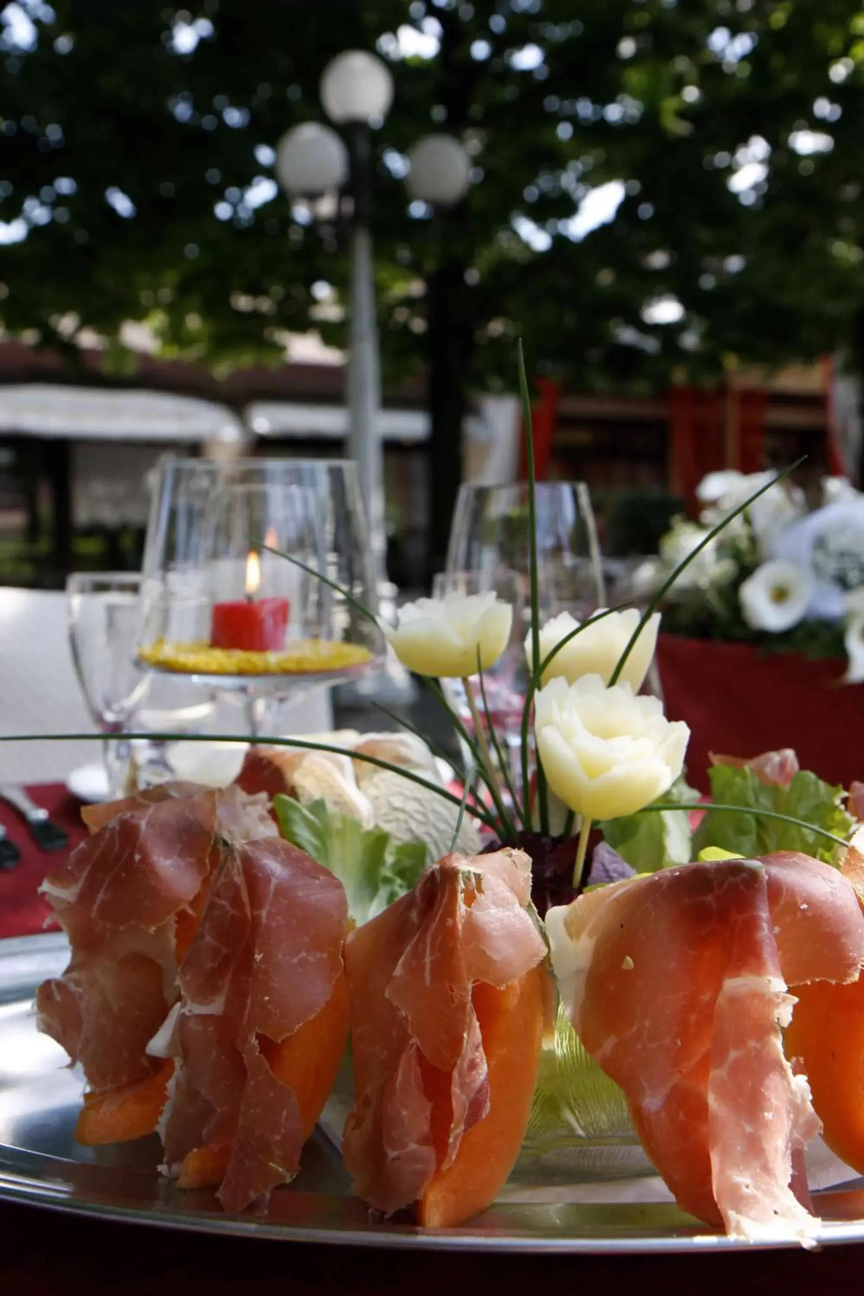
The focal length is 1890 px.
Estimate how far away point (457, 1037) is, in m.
0.574
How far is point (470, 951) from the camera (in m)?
0.573
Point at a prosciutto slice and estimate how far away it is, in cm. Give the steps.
Pixel: (252, 1012)
Opposite edges: (223, 1204), (283, 841)
Apparent size = √((283 − 223)² + (1204 − 841)²) = 368 px
Real size ≈ 11.7 cm
Depth = focal length × real size / apparent size = 1890 × 11.7 / 368 = 60.1 cm
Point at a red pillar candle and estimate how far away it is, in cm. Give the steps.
Pixel: (249, 625)
Opposite edges: (210, 627), (287, 622)
Apparent size = √((287 − 210)² + (627 − 622)²) = 77 px
Real size ≈ 4.0 cm
Depth = focal length × real size / apparent size = 1890 × 4.0 / 77 = 98.2 cm
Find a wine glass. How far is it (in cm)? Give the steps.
Pixel: (508, 550)
Opposite edges: (518, 788), (526, 485)
Apparent size = √((526 − 518)² + (788 − 485)²) = 303 px
Real size ≈ 15.7 cm
Depth = focal length × real size / apparent size = 1890 × 15.7 / 303 = 97.9 cm
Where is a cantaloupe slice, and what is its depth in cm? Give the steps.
Pixel: (506, 1102)
Opposite edges: (449, 1226), (535, 967)
Apparent size = √((535 − 449)² + (1226 − 967)²) = 273 px
Real size ≈ 8.4 cm
Depth = focal length × real size / apparent size = 1890 × 8.4 / 273 = 58.2 cm
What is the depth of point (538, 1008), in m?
0.594
